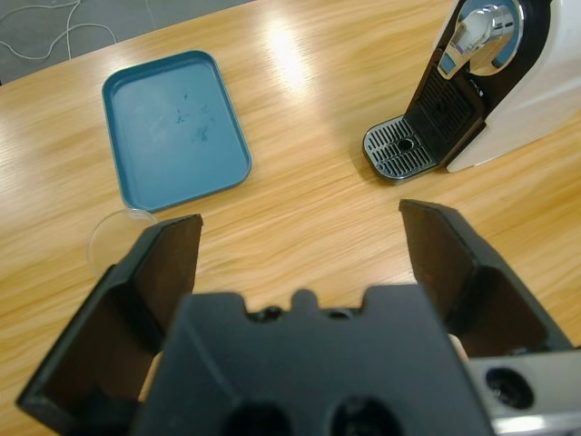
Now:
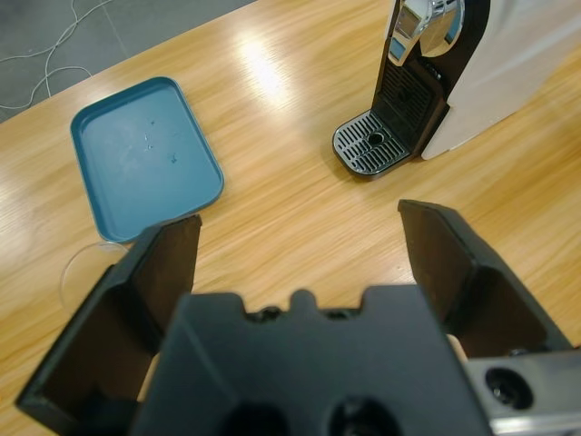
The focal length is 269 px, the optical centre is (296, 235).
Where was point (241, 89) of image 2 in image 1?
[277, 75]
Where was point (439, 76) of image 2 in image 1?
[481, 94]
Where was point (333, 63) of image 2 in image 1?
[371, 62]
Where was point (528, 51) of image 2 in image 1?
[569, 84]
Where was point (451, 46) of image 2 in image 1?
[501, 69]
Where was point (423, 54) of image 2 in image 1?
[471, 71]
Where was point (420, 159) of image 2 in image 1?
[445, 171]
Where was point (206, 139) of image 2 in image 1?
[238, 121]
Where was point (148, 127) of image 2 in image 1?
[180, 100]
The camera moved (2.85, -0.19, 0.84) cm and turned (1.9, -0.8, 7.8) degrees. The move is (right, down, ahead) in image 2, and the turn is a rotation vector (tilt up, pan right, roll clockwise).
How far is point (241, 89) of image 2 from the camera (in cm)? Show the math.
Match in image 1: (277, 75)
Lens distortion: small
Corrected for the turn = (277, 75) rotated by (-1.9, 0.8, -7.8) degrees = (261, 91)
Shift in x = 261 - 241 = 20 px
Pixels from centre = 261 - 296 = -35 px
Depth = (focal length * move right - pixels from centre * move ahead) / shift = (269 * 2.85 - (-35) * 0.84) / 20 = (766.65 - (-29.4)) / 20 = 796.05 / 20 = 39.8 cm
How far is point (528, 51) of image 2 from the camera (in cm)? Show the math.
Match in image 1: (569, 84)
Lens distortion: too large to triangulate
Depth by eye ~ 23.1 cm
